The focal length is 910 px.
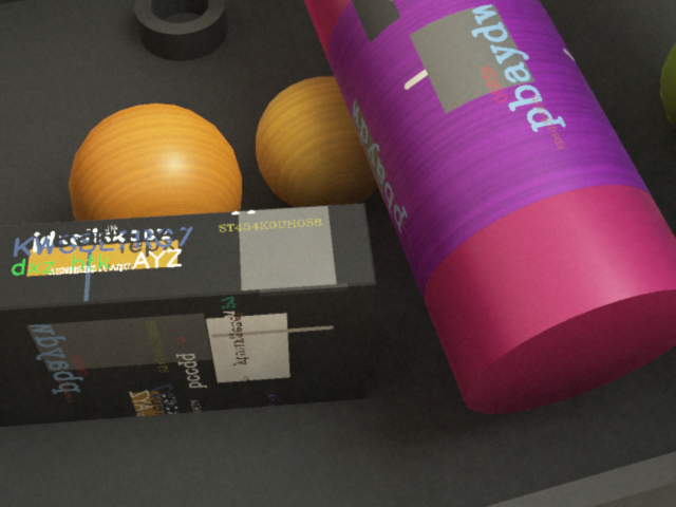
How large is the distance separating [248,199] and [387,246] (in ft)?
0.239

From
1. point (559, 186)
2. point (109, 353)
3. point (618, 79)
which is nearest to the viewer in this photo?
point (559, 186)

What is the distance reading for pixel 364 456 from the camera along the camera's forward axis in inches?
14.59

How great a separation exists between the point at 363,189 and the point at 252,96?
0.110 meters

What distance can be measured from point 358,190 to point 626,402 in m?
0.148

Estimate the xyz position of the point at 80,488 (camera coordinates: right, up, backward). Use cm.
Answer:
(-10.1, -9.3, -36.1)

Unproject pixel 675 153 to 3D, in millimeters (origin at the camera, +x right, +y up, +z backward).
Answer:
(174, 52, -472)

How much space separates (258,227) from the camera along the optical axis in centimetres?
32.9

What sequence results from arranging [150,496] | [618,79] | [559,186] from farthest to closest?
1. [618,79]
2. [150,496]
3. [559,186]

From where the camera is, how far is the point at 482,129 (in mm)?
307

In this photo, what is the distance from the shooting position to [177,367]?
34.9 cm

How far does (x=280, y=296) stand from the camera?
0.316 meters

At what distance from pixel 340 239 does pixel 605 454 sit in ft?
0.481

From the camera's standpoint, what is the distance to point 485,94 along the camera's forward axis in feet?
1.022

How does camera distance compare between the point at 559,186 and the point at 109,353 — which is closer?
the point at 559,186

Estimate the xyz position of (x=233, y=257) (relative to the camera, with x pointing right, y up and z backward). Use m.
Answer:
(-0.036, -0.001, -0.321)

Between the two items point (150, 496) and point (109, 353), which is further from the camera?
point (150, 496)

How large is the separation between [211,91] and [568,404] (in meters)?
0.248

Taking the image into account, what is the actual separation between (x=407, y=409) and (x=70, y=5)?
0.316 m

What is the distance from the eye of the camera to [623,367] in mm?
336

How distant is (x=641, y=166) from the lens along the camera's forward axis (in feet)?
1.531

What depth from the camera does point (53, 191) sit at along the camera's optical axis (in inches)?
17.70
